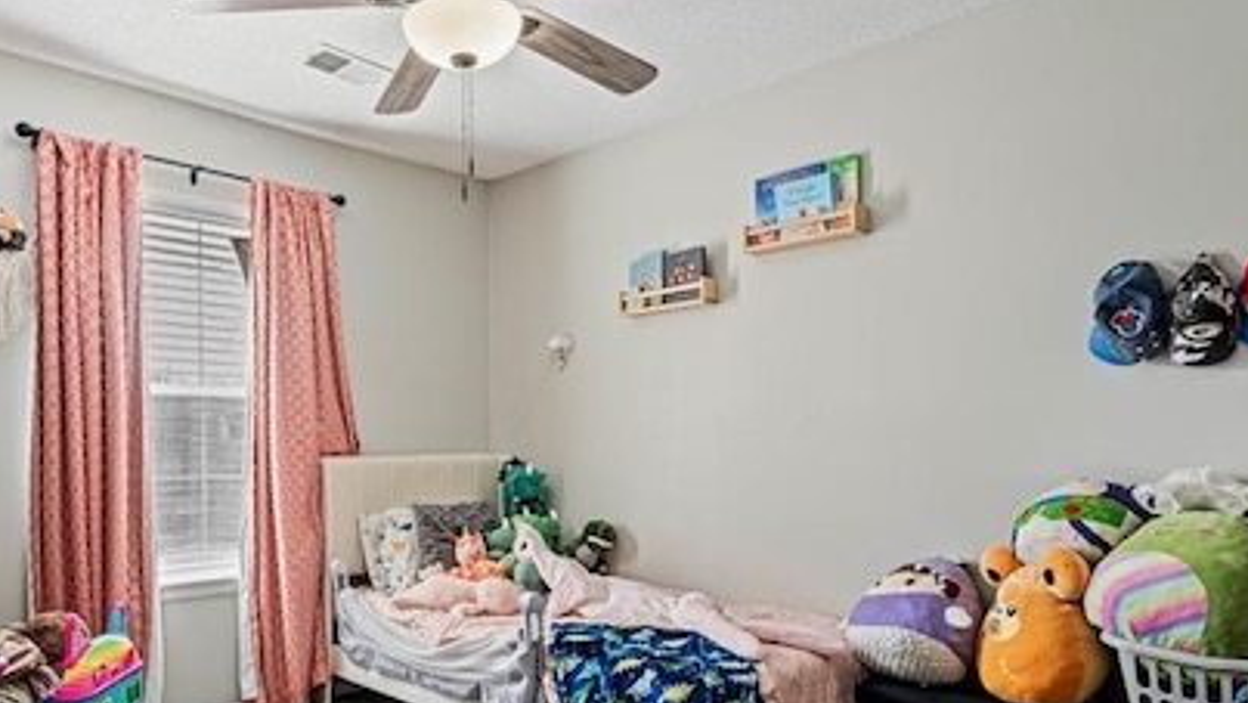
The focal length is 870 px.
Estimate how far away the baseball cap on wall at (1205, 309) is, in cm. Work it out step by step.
Edge pixels: (1207, 252), (1204, 366)
True size ~ 31.2 cm
Size in pixels = sqrt((1207 - 1204)**2 + (366 - 252)**2) = 114 px
Distance from the camera = focal length * true size / size in pixels = 870 * 31.2 / 114 = 238.1 cm
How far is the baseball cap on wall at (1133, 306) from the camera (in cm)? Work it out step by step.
Edge pixels: (1128, 260), (1128, 366)
True size ~ 30.5 cm
Size in pixels = 366 - 260 = 106 px
Distance from the camera = focal length * true size / size in pixels = 870 * 30.5 / 106 = 250.3 cm
